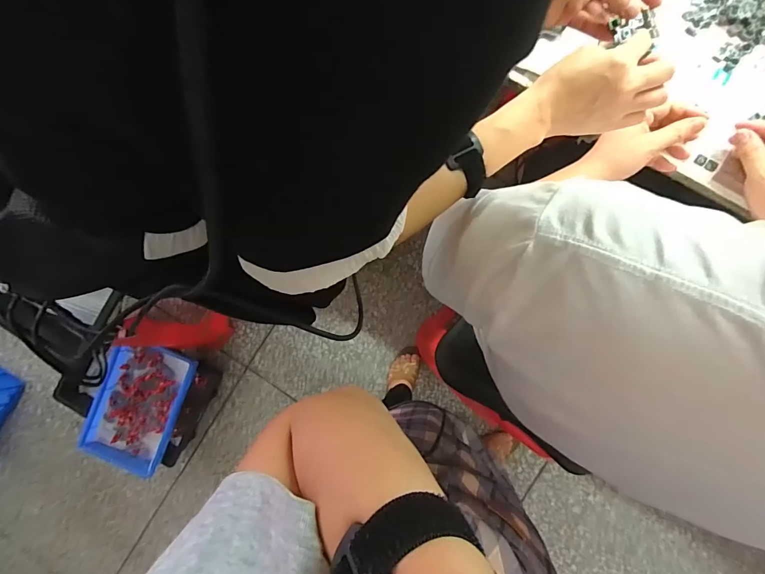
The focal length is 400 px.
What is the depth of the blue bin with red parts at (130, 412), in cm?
118.7
